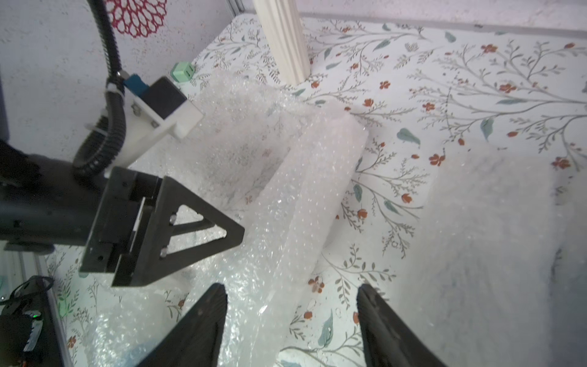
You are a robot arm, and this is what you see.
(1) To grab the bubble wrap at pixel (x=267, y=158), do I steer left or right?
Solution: To reach the bubble wrap at pixel (x=267, y=158), the hand has to go left.
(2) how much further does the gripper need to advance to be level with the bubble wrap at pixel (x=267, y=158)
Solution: The along-axis distance from the fingertips to the bubble wrap at pixel (x=267, y=158) works out to 0.250m.
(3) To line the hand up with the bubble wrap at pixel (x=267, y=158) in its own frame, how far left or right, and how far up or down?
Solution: To center the bubble wrap at pixel (x=267, y=158) on the tool axis, the gripper moves 0.040m left and 0.032m down.
